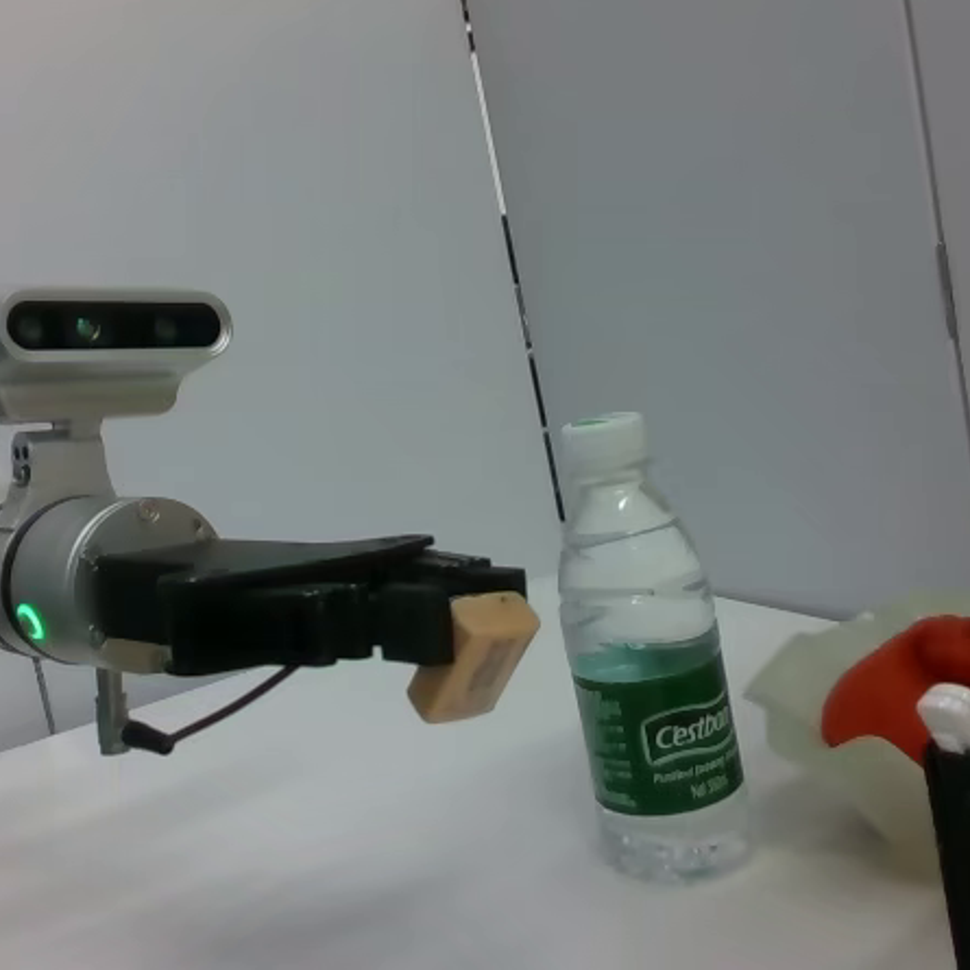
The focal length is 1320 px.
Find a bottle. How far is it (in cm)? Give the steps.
Pixel: (652, 676)
Edge pixels: (603, 415), (684, 879)
Size in pixels = √((684 − 603)² + (879 − 415)²) = 471 px
Actual size ≈ 18.0 cm
Distance from the camera = focal length × actual size ÷ size in pixels = 1320 × 18.0 ÷ 471 = 50.4 cm
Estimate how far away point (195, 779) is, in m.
0.741
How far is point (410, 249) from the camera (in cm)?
98.1
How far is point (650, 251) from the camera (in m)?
0.865
